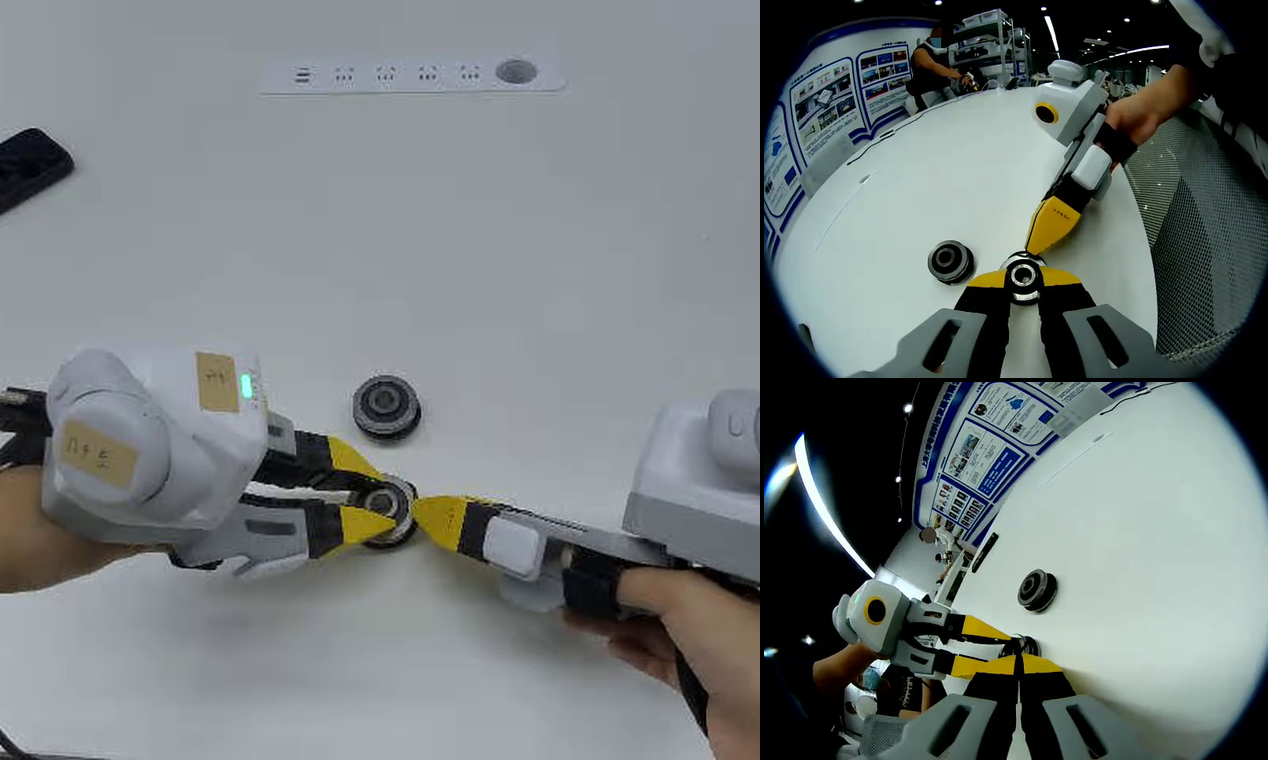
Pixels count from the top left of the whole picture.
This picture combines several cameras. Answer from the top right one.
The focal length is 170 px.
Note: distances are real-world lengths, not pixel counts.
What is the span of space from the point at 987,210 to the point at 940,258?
0.088 metres

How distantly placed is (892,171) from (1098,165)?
16.47 inches

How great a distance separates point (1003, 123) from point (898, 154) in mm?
338

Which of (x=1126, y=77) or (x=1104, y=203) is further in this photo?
(x=1126, y=77)

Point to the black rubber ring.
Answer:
(1008, 266)

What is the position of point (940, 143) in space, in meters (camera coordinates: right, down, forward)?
(-0.217, -0.137, 0.401)

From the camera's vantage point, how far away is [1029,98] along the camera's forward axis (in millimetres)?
787

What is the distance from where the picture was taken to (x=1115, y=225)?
169 millimetres

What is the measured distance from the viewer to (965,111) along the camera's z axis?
2.221ft

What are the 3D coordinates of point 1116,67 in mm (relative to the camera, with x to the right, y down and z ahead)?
(3493, -4566, 3968)

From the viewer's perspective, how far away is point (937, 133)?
47.2 centimetres

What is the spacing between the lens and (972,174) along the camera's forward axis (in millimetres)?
266

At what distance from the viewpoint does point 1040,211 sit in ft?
0.430

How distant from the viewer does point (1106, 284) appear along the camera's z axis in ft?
0.394

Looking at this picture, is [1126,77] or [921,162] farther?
[1126,77]

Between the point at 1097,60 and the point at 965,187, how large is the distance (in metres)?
6.822

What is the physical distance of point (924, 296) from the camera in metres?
0.119

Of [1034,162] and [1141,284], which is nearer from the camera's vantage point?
[1141,284]
